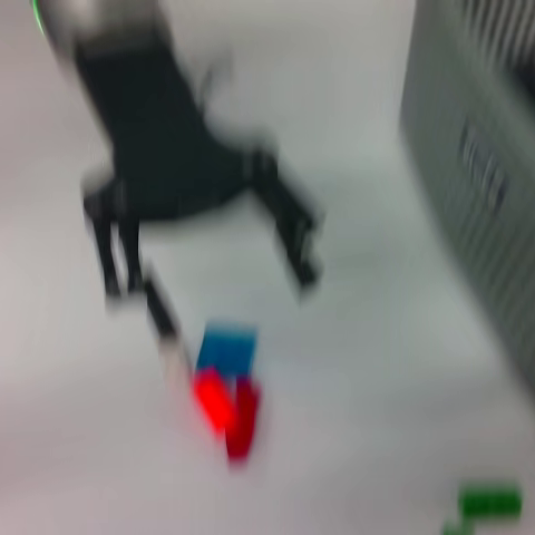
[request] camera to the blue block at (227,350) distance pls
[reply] about 0.439 metres
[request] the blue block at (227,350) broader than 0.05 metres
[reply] no
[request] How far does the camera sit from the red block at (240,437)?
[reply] about 0.401 metres
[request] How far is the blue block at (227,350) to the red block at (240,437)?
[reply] about 0.061 metres
